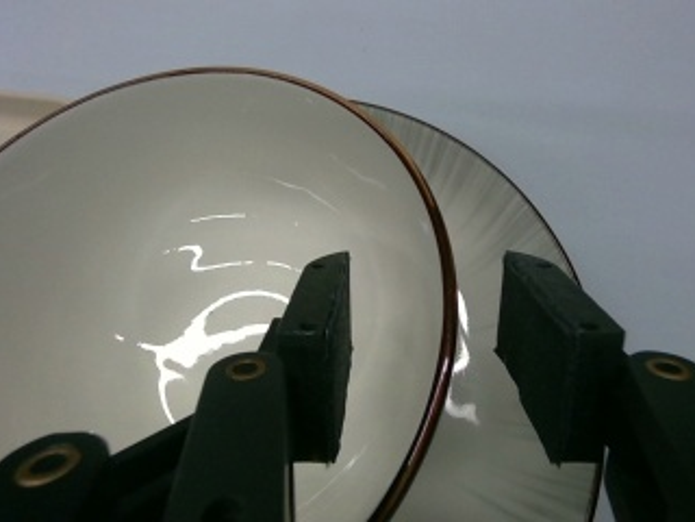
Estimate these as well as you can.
Point (127, 185) vs point (378, 70): is the first one nearer the camera? Yes.
Point (272, 240) vs point (455, 488): is the first one nearer the camera? No.
How far does point (585, 246) lie from the point of view of this shot in centimeters? 15.2 cm.
How far away from the viewer does point (192, 225) sit in centimeters? 14.6 cm.
distance camera point (639, 338)
Measure in centimeters. 13.8 cm.
